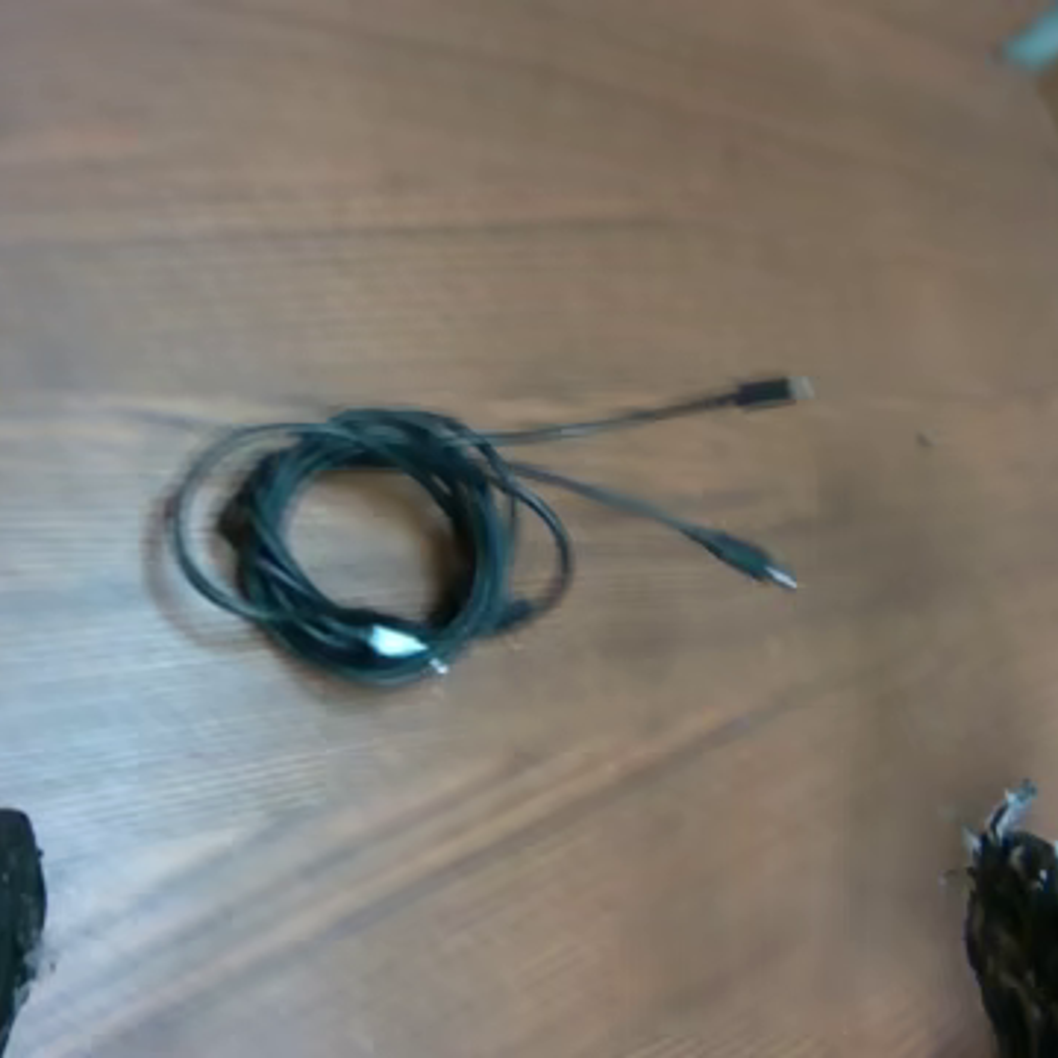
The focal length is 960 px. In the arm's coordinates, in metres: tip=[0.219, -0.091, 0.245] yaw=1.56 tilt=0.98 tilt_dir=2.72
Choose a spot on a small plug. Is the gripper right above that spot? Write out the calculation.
Small plug: at (733, 548)
Going straight down, the gripper lands at: (93, 914)
Gap right in the image ~ 0.283 m
Gap up in the image ~ 0.184 m
Image right, in the arm's axes = (cos(yaw), sin(yaw)) = (cos(1.56), sin(1.56)) = (0.011, 1.000)
Image up, in the arm's axes = (-sin(yaw), cos(yaw)) = (-1.000, 0.011)
Move = gap right * image right + gap up * image up = 0.283 * (0.011, 1.000) + 0.184 * (-1.000, 0.011) = (-0.181, 0.285) m
New position = tip + move = (0.219, -0.091) + (-0.181, 0.285) = (0.038, 0.194) m
Length of the move = sqrt((-0.181)**2 + 0.285**2) = 0.338 m
Lined up (within 0.02 m)? 0.338 >= 0.02, so no
